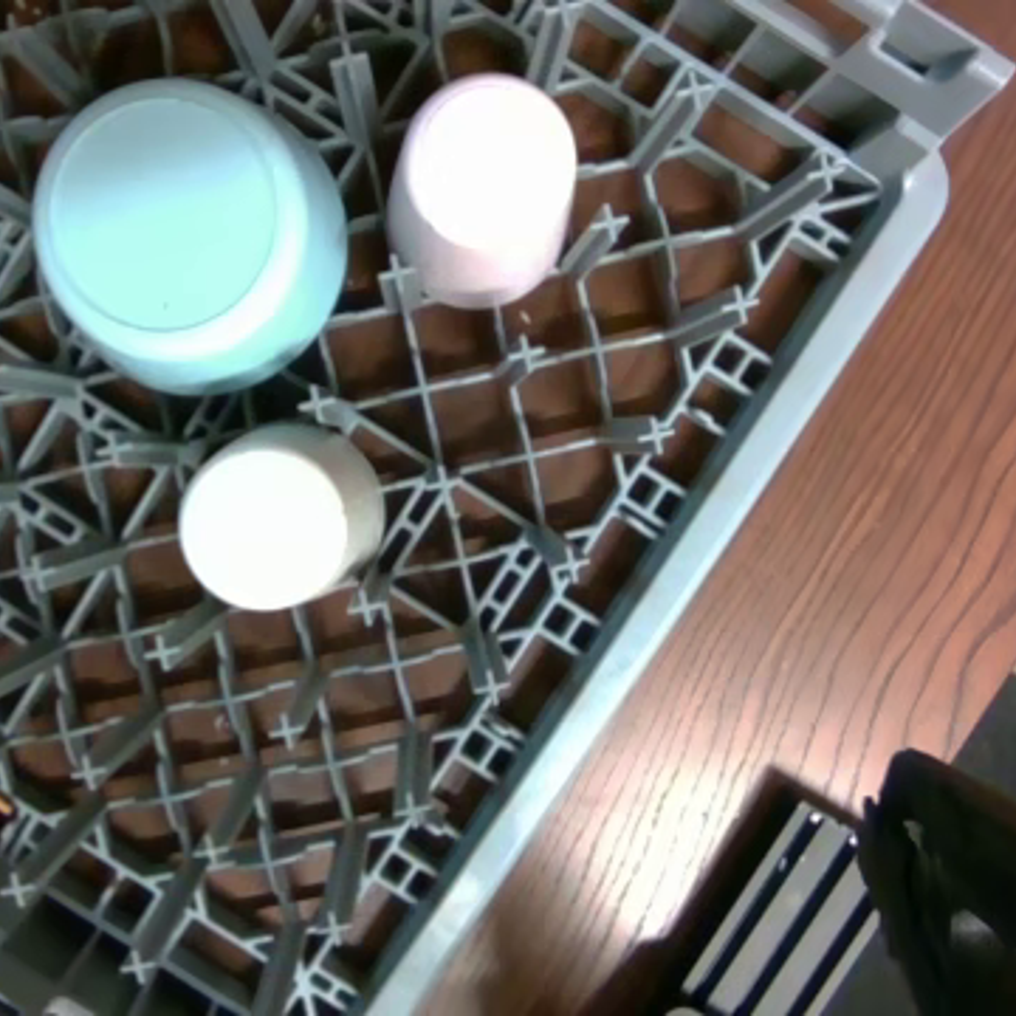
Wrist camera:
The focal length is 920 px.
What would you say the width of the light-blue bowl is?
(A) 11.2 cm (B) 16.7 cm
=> A
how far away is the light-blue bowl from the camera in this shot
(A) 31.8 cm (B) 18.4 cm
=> A
